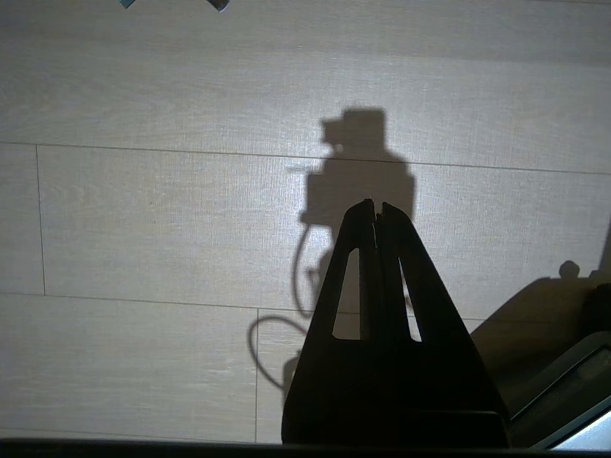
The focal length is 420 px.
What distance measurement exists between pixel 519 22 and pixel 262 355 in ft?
1.71

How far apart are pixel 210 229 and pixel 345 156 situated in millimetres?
194

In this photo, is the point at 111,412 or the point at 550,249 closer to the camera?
the point at 550,249

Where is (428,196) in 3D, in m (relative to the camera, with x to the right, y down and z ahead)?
(0.154, -0.041, 0.511)

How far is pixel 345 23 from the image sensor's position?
492mm

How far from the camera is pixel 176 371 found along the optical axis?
57.8 cm

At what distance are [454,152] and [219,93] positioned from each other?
297 mm

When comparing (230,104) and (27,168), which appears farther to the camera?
(27,168)

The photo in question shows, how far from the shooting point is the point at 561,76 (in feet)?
1.56

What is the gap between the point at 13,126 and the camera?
1.809 feet

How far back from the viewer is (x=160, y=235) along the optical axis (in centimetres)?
55.2

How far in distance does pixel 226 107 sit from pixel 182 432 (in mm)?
446

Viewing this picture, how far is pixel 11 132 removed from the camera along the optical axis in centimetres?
55.3

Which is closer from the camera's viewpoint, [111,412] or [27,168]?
[27,168]

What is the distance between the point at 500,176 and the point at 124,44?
48.5 cm

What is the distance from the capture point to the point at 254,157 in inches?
20.65

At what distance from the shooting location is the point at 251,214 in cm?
53.5

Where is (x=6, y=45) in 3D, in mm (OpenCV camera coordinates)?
(-361, -222, 537)

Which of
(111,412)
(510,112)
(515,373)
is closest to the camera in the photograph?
(510,112)

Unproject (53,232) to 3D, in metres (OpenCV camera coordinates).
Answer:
(-0.326, 0.005, 0.567)

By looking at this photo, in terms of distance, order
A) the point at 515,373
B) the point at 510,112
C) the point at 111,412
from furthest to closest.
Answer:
the point at 111,412, the point at 515,373, the point at 510,112

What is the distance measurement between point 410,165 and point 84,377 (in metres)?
0.53

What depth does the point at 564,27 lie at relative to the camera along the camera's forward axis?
1.533 feet
